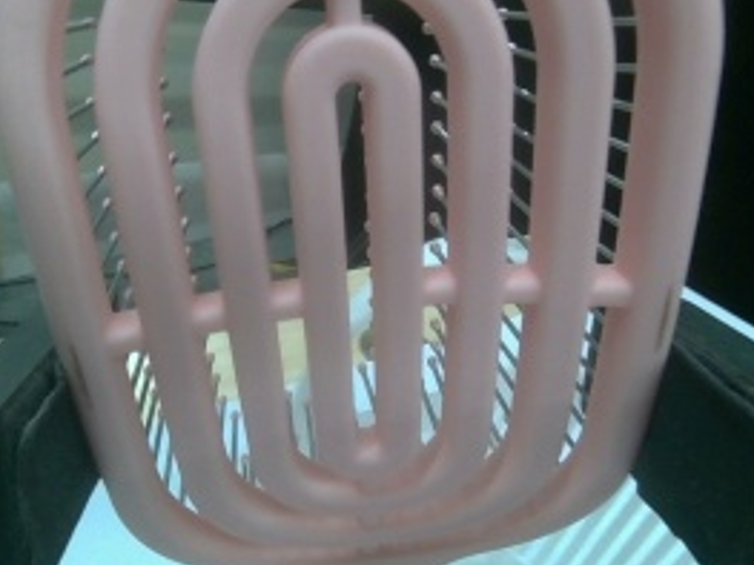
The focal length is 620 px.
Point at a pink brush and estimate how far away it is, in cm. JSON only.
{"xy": [348, 517], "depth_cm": 8.1}
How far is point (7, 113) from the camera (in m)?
0.06
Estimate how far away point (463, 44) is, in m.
0.06
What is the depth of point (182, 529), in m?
0.08
